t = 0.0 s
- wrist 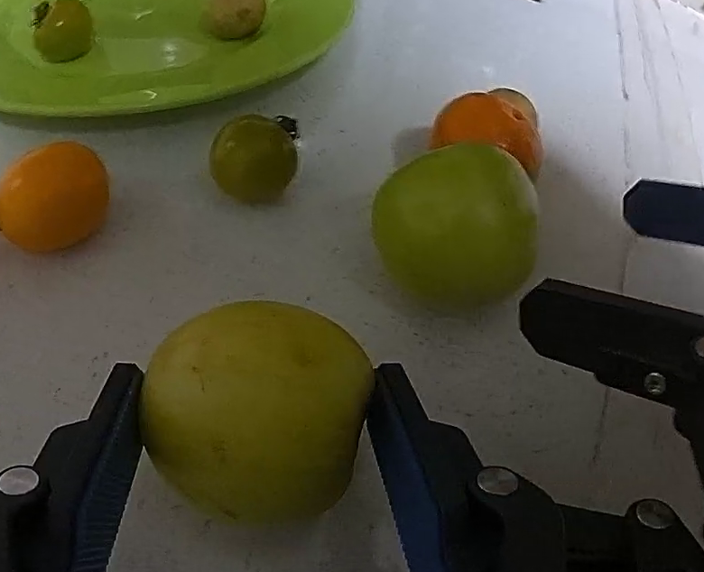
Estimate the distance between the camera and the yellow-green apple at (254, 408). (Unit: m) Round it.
0.09 m.
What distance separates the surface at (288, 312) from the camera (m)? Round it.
0.11 m.
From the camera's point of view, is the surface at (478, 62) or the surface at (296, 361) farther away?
The surface at (478, 62).
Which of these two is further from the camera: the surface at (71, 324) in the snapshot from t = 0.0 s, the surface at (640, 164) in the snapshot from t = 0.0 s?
The surface at (640, 164) in the snapshot from t = 0.0 s.
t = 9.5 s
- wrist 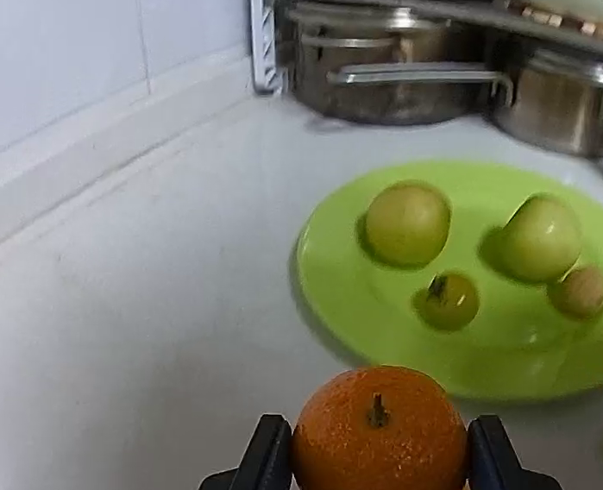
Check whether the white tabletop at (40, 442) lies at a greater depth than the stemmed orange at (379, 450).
Yes.
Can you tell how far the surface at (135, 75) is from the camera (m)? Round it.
0.45 m.
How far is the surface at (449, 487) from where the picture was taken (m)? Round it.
0.10 m.
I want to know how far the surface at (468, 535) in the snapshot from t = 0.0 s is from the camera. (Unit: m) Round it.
0.08 m.
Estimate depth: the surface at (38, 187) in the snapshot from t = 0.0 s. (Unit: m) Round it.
0.14 m.
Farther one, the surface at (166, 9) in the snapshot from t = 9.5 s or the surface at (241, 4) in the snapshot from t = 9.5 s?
The surface at (241, 4) in the snapshot from t = 9.5 s.
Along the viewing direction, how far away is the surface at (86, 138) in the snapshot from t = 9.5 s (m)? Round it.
0.41 m.
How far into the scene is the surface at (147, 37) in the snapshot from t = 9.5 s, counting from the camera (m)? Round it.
0.44 m.
